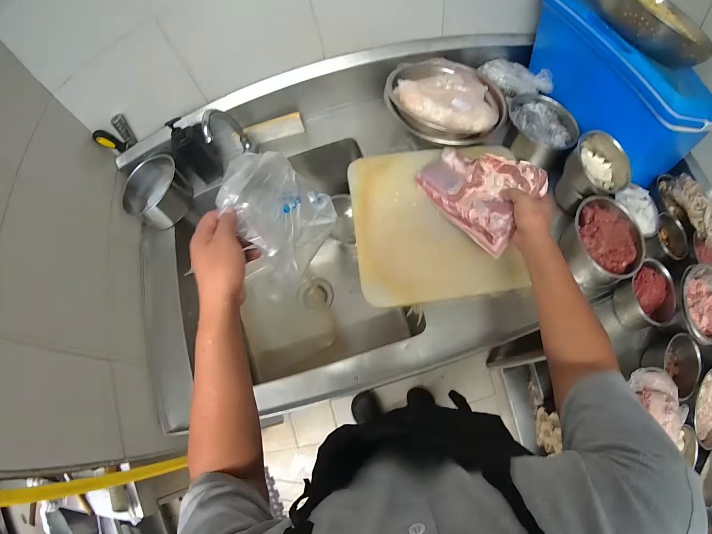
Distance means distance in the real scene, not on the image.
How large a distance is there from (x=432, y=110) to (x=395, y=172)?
0.173 m

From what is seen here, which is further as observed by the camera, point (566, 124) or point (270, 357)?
point (270, 357)

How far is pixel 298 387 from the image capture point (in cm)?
61.0

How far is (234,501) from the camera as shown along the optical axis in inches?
9.62

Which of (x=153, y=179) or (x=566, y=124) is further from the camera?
(x=153, y=179)

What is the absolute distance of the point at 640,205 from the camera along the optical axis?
1.730 ft

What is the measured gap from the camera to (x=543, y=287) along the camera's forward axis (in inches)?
16.09

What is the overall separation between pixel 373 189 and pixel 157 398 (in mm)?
653

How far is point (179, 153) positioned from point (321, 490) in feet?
2.622

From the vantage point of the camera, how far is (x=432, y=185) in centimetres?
63.0

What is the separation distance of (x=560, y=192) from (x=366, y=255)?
466 mm

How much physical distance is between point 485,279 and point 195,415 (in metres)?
0.539

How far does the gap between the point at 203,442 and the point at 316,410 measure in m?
1.054

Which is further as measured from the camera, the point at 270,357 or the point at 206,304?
the point at 270,357

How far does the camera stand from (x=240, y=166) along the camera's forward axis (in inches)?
16.12

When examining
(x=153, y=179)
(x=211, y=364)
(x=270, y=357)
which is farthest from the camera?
(x=270, y=357)

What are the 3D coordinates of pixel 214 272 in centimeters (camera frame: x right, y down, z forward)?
(-15.0, 0.3, 33.3)

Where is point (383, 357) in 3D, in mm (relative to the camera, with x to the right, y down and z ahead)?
(52, 170, 609)

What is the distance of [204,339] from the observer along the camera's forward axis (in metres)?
0.326

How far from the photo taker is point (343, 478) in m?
0.269

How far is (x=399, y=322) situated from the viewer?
945 mm

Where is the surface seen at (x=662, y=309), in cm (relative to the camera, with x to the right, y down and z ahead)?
(64.3, 6.5, 47.3)

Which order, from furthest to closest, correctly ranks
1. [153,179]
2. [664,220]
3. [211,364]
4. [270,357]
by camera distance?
1. [270,357]
2. [153,179]
3. [664,220]
4. [211,364]
